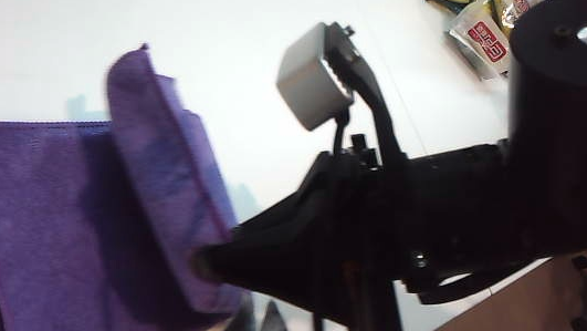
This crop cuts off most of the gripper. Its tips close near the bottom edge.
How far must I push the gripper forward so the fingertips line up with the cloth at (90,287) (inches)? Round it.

6 inches

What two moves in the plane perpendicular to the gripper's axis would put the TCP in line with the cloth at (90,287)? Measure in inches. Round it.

5 inches left; 6 inches down

